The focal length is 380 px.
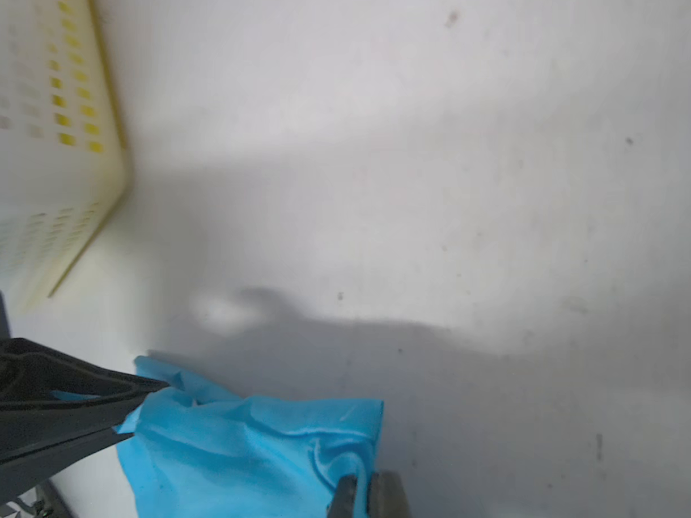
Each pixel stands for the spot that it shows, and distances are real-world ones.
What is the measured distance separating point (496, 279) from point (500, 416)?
0.109 ft

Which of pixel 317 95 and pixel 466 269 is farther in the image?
pixel 317 95

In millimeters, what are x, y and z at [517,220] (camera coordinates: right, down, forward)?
(41, -8, 93)

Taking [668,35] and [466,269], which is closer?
[668,35]

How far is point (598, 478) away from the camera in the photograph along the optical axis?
89 millimetres

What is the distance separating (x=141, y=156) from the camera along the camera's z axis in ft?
0.65

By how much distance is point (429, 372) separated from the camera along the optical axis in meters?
0.11

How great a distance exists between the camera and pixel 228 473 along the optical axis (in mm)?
125

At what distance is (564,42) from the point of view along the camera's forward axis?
3.34 inches

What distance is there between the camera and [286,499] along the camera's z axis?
11.5 centimetres

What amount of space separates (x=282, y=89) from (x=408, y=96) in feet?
0.16

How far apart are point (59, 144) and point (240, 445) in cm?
16.0

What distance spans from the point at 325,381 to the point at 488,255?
70mm

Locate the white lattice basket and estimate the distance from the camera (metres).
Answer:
(7, 91), 0.165 metres

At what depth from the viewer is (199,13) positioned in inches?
6.24

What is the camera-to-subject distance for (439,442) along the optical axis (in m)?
0.11

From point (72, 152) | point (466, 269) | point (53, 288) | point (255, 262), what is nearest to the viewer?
point (466, 269)

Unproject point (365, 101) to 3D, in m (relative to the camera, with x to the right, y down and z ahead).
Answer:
(0.006, -0.044, 0.115)
